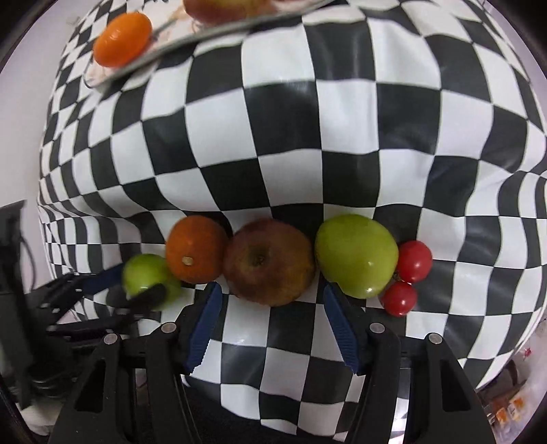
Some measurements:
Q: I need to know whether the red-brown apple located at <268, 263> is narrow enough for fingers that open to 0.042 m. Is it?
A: no
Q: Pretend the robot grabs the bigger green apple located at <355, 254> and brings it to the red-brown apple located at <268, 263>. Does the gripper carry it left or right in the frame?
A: left
